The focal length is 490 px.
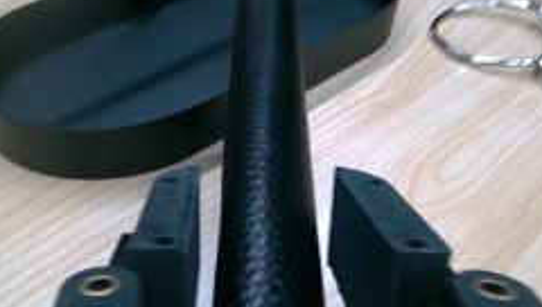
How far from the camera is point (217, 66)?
0.309 metres

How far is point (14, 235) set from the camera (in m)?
0.197

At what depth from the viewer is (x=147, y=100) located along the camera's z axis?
275mm

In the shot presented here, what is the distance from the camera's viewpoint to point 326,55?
0.947 feet

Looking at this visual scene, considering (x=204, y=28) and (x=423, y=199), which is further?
(x=204, y=28)

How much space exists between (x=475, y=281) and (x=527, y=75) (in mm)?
288

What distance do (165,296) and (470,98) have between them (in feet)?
0.873

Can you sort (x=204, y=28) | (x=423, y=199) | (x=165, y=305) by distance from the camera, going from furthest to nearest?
1. (x=204, y=28)
2. (x=423, y=199)
3. (x=165, y=305)

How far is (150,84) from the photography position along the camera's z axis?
0.289 metres

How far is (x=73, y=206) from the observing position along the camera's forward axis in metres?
0.213

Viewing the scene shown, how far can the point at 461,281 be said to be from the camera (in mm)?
73

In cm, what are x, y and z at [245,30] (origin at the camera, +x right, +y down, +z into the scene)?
(-1.0, -4.5, 18.2)

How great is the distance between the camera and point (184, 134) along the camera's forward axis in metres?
0.231

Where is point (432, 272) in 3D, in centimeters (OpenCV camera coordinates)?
(2.4, 1.8, 7.6)

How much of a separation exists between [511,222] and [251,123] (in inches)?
5.99

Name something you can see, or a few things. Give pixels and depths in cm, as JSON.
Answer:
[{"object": "long black textured case", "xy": [267, 190], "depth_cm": 10.0}]

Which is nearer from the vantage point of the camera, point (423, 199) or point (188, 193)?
point (188, 193)

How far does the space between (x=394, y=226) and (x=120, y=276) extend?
0.044 meters
